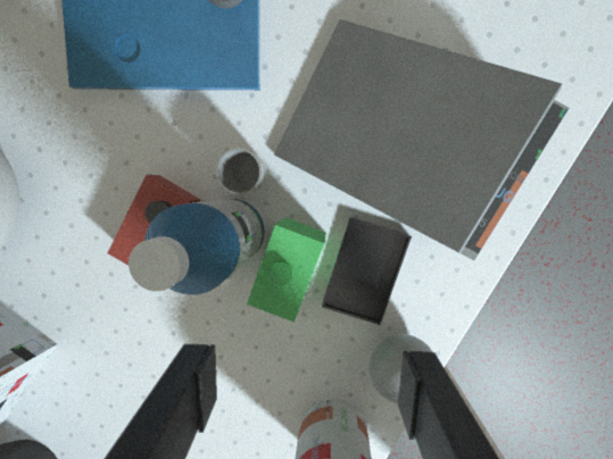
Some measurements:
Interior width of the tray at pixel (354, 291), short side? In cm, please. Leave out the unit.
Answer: 5.7
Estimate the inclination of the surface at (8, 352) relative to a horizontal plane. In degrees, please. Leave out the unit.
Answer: 90
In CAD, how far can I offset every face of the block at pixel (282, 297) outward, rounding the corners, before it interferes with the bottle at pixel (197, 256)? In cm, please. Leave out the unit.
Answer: 1.3
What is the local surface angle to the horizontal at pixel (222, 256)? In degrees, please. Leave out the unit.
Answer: 60
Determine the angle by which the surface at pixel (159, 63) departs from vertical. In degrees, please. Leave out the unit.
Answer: 90
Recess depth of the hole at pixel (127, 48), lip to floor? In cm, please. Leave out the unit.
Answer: 0.4
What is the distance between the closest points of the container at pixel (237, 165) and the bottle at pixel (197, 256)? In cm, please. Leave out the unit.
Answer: 0.8
